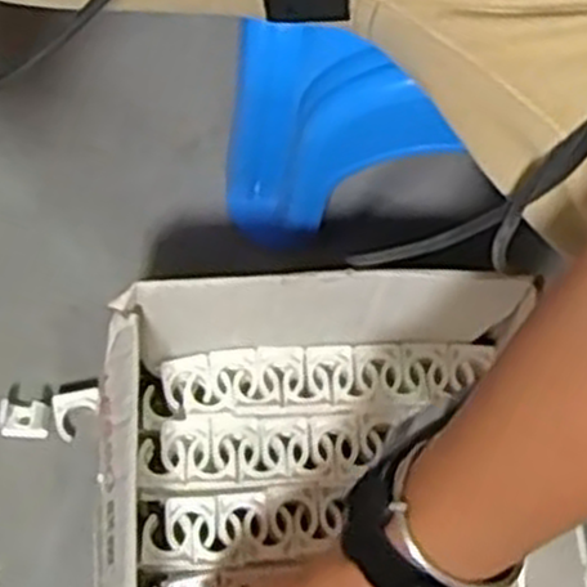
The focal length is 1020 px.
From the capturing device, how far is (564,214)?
0.383 metres

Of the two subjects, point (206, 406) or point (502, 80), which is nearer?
point (502, 80)

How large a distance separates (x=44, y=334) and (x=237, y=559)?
0.174 m

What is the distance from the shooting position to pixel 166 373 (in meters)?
0.558

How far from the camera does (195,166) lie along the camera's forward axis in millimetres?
634

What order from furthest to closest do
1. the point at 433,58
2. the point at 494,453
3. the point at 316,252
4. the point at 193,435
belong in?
the point at 316,252 → the point at 193,435 → the point at 433,58 → the point at 494,453

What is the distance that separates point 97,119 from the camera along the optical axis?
25.31 inches

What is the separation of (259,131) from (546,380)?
0.915 ft

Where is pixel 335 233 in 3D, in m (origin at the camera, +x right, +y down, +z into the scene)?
(0.026, -0.037, 0.631)

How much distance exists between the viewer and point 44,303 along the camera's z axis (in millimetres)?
602

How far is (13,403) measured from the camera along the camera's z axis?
569mm

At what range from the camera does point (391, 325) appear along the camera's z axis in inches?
21.34

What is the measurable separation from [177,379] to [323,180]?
0.135m

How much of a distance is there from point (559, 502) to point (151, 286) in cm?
23.3

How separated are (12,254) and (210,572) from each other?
0.224m

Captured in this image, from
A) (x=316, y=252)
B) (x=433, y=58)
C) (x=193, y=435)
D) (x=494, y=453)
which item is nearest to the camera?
(x=494, y=453)

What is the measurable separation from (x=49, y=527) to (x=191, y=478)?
8.9 cm

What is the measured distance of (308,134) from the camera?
51.3 cm

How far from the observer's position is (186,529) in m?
0.534

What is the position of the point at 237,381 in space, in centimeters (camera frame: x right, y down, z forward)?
(-3.0, 4.7, 55.7)

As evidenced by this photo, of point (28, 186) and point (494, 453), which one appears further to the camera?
point (28, 186)

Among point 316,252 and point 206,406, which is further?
point 316,252

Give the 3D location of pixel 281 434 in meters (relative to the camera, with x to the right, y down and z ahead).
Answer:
(-0.007, 0.075, 0.552)
